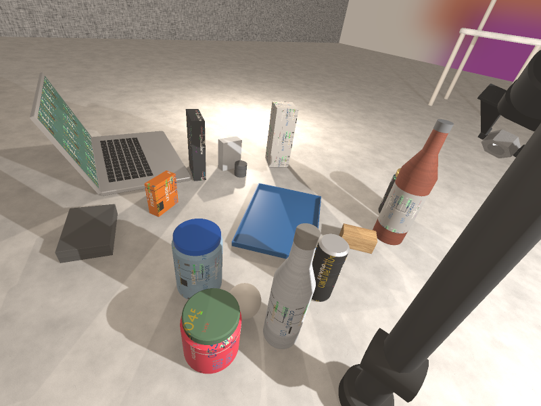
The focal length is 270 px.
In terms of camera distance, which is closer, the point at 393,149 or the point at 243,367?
the point at 243,367

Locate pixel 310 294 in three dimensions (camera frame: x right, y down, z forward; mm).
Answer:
(54, 123, 367)

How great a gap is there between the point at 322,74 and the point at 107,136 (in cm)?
194.6

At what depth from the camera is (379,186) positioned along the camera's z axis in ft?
2.972

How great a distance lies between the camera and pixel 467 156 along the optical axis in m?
1.219

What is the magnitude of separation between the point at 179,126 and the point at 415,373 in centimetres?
107.0

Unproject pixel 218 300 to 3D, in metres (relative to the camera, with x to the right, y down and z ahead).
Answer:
(-0.075, 0.139, 0.389)

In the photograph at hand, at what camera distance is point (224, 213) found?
2.283 feet

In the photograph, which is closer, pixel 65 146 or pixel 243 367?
pixel 243 367

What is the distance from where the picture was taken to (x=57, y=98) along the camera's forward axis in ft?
2.500

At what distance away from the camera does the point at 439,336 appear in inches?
10.16

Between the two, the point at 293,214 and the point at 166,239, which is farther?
the point at 293,214

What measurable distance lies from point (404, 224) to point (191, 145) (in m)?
0.582

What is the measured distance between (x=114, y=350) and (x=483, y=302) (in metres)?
0.696

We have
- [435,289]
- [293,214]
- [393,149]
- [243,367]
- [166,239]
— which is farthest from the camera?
[393,149]

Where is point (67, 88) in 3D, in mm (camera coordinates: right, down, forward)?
(-958, -542, 1290)

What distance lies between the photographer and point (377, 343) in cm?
31.9

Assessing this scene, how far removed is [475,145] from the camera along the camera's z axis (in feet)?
4.450

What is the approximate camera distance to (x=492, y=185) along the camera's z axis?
101.9cm

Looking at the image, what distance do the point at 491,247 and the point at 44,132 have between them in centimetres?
73.8

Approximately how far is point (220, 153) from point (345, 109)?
102.3 centimetres

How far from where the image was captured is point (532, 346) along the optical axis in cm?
50.1

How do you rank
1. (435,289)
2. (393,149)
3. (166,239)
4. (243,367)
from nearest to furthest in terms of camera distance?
(435,289), (243,367), (166,239), (393,149)
